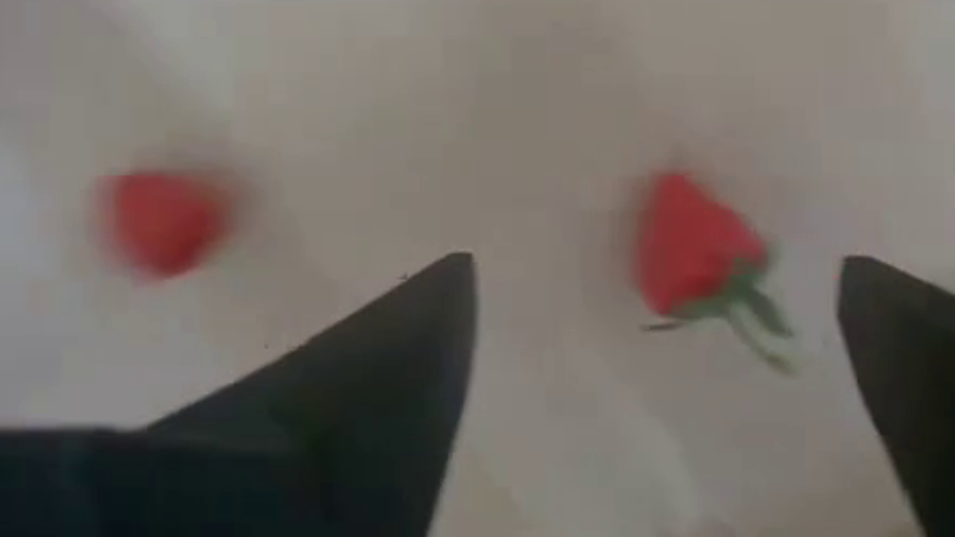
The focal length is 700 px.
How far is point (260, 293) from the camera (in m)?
0.171
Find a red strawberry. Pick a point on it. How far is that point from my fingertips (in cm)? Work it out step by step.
Where the fingertips would meet: at (646, 300), depth ≈ 10.9 cm
Red strawberry: at (169, 208), depth ≈ 15.9 cm
Ahead = object depth - fingertip depth = 15.9 - 10.9 = 5.0 cm
Right of the fingertips ≈ -10.4 cm
Down from the fingertips ≈ -1.2 cm
Distance = √(ahead² + right² + down²) = √(5.0² + (-10.4)² + (-1.2)²) = 11.6 cm
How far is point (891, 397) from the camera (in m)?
0.089
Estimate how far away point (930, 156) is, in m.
0.177
